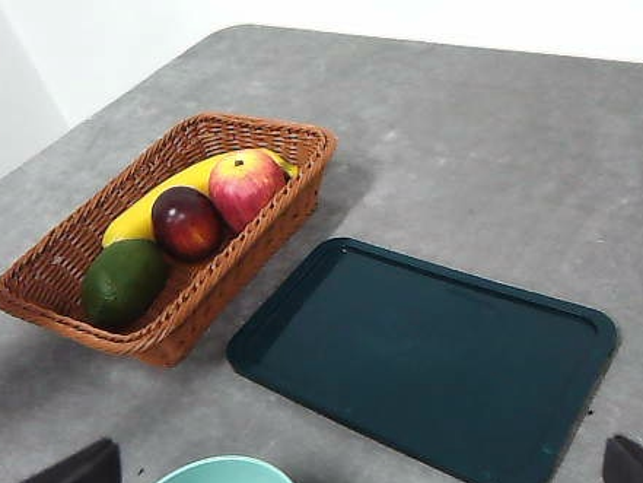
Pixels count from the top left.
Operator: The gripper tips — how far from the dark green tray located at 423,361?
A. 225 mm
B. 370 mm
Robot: B.
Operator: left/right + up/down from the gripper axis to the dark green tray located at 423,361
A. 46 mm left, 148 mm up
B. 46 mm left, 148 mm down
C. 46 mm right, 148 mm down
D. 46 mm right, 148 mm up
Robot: C.
